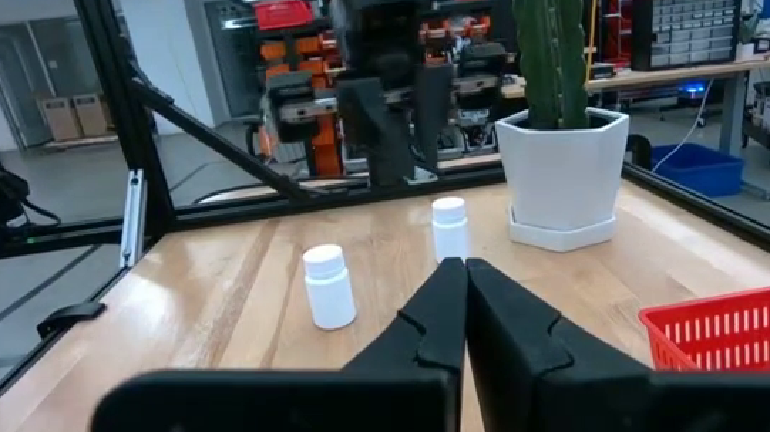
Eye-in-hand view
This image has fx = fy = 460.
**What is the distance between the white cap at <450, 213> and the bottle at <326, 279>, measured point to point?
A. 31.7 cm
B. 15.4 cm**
B.

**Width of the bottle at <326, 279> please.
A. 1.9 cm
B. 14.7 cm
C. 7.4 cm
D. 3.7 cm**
D.

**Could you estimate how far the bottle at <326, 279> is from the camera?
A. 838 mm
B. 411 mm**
B.

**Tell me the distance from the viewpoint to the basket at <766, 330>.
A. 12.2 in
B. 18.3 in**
A.

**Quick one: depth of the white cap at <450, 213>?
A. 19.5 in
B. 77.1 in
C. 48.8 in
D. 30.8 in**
A.

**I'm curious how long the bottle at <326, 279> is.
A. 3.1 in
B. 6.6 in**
A.

